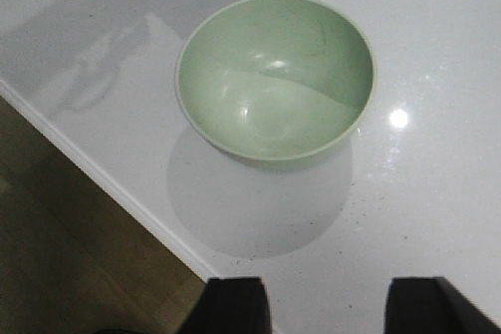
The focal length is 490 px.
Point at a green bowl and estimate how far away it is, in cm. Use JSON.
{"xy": [275, 72], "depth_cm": 37.9}
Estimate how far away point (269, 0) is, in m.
0.351
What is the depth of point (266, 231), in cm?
34.6
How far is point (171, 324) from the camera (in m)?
1.086
